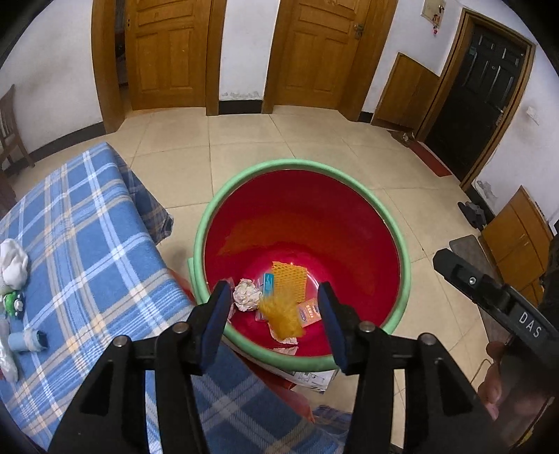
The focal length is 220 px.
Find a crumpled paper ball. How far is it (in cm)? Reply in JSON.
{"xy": [247, 295], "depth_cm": 35.8}
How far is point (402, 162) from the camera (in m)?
1.515
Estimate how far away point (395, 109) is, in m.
1.761
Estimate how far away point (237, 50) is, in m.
1.083
